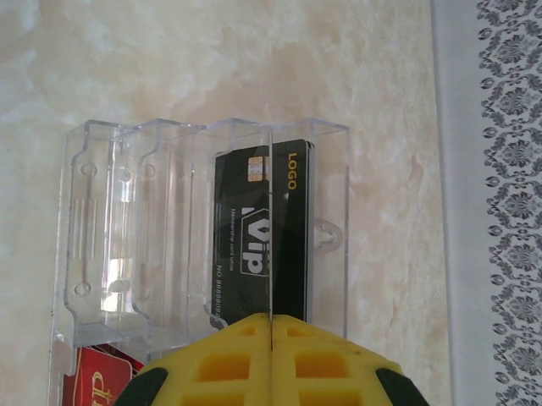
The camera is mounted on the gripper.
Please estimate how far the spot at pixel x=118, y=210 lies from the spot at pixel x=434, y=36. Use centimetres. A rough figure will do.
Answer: 43 centimetres.
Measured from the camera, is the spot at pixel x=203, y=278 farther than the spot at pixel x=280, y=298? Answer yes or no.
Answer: Yes.
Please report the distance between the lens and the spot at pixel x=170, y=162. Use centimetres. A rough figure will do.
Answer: 20 centimetres.
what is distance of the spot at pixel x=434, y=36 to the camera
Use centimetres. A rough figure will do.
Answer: 41 centimetres.
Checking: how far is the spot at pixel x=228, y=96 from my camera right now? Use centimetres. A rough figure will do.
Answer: 23 centimetres.
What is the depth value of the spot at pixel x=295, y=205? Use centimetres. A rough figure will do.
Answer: 13 centimetres.
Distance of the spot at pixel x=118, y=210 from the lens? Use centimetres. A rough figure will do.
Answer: 18 centimetres.
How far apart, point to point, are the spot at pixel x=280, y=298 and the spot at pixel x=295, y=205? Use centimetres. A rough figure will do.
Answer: 4 centimetres.
